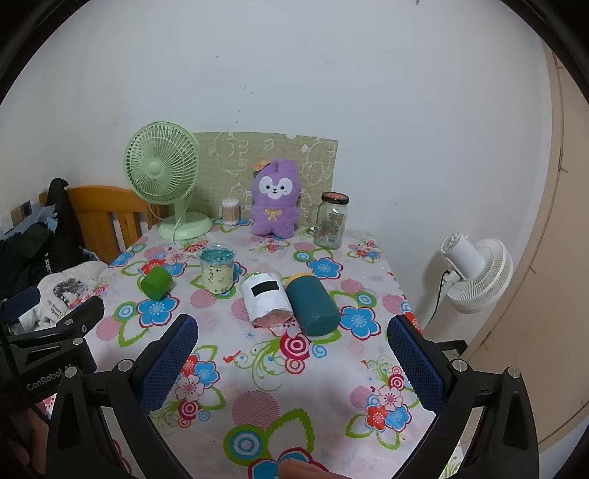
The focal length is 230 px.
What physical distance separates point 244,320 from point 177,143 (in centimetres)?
41.4

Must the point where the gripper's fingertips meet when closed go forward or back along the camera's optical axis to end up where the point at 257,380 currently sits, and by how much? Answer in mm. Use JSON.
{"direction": "forward", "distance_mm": 141}

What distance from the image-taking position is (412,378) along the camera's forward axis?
76 millimetres

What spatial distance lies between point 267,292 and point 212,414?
198 millimetres

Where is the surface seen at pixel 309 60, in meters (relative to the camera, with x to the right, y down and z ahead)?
(0.046, -0.549, 0.482)

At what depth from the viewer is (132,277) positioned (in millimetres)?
418

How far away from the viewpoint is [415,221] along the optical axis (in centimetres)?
71.7

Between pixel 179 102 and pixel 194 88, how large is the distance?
68mm

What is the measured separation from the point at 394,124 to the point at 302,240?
462mm

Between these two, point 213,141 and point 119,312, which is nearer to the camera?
point 119,312

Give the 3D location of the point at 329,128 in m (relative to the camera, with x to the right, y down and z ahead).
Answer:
(0.106, -0.360, 0.587)

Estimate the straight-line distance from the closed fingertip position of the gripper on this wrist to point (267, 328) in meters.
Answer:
0.25

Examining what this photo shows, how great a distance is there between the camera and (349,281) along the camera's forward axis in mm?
491

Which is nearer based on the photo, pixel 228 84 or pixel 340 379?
pixel 340 379

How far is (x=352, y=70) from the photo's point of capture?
19.29 inches

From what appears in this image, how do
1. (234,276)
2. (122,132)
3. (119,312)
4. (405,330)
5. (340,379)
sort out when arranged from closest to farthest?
(405,330)
(340,379)
(119,312)
(234,276)
(122,132)

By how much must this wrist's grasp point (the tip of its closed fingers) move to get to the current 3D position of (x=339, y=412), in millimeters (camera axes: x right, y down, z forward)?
(59, 170, 104)

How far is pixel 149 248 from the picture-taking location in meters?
0.53

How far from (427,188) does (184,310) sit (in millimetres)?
782

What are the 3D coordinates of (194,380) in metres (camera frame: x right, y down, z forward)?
(-0.135, 0.176, 0.253)

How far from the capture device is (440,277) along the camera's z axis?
2.709ft

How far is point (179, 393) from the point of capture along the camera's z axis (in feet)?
0.75

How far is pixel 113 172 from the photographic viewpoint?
637 mm

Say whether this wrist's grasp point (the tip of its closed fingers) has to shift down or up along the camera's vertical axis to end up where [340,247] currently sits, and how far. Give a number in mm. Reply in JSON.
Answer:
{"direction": "up", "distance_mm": 49}

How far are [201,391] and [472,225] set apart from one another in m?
1.01

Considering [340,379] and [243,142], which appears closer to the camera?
[340,379]

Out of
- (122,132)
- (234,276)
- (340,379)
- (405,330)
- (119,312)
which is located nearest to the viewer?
(405,330)
